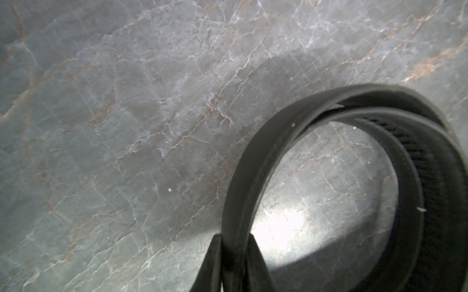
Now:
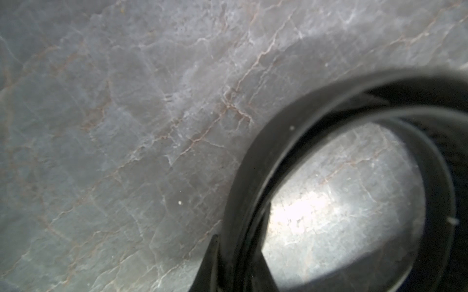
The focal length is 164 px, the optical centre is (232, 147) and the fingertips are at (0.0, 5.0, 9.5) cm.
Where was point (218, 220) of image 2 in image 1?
[202, 205]
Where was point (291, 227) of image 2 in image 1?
[265, 213]
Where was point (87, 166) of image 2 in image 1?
[91, 156]
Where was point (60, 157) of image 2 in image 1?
[69, 148]
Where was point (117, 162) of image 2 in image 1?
[117, 153]
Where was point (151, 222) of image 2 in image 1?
[144, 207]
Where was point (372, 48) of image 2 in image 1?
[327, 67]
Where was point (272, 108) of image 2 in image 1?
[248, 112]
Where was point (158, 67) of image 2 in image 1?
[155, 77]
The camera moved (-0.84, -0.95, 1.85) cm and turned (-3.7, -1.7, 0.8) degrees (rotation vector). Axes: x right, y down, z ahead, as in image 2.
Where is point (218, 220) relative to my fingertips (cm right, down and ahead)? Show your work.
Match in image 1: (202, 205)
Lens distortion: small
Corrected for the turn = (202, 205) rotated by (3.7, 1.7, -0.8) degrees = (208, 193)
Shift in y = 193 − 220 = -27 px
Pixels from centre = 193 − 147 = 46 px
Depth = (focal length × move down − pixels from centre × move ahead) ÷ shift = (164 × (-0.95) − 46 × 1.85) ÷ (-27) = (-155.8 − 85.1) ÷ (-27) = -240.9 ÷ (-27) = 8.9 cm
Right of the camera ≈ -0.8 cm
Down from the camera ≈ 3.7 cm
From the fingertips = (right, down, depth) − fingertips = (-0.8, 3.7, 8.9) − (0.0, 5.0, 9.5) = (-0.8, -1.3, -0.6) cm
Would closing now pinch that exact spot? maybe
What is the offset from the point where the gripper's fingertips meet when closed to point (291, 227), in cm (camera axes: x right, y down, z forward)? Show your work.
Match in image 1: (265, 213)
Lens distortion: small
Corrected for the turn = (265, 213) rotated by (3.7, 1.7, -0.8) degrees = (270, 201)
Shift in y = 201 − 227 = -26 px
Pixels from centre = 201 − 147 = 54 px
Depth = (focal length × move down − pixels from centre × move ahead) ÷ shift = (164 × (-0.95) − 54 × 1.85) ÷ (-26) = (-155.8 − 99.9) ÷ (-26) = -255.7 ÷ (-26) = 9.8 cm
Right of the camera ≈ 3.6 cm
Down from the camera ≈ 4.5 cm
From the fingertips = (right, down, depth) − fingertips = (3.6, 4.5, 9.8) − (0.0, 5.0, 9.5) = (3.6, -0.5, 0.3) cm
Would closing now pinch that exact spot? maybe
